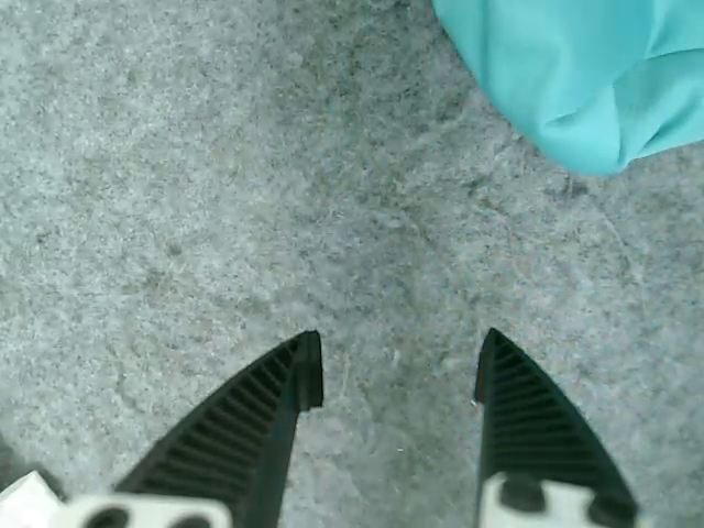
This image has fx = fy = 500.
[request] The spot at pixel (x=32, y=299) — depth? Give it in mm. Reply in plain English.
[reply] Maybe 220 mm.
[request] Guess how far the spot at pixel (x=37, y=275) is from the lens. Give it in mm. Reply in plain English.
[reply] 218 mm.
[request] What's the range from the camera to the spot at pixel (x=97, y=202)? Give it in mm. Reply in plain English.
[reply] Approximately 210 mm.
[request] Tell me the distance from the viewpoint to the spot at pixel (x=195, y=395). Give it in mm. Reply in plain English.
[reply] Roughly 229 mm from the viewpoint.
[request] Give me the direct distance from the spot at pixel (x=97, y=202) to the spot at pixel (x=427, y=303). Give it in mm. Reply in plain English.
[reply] Roughly 147 mm in a straight line.
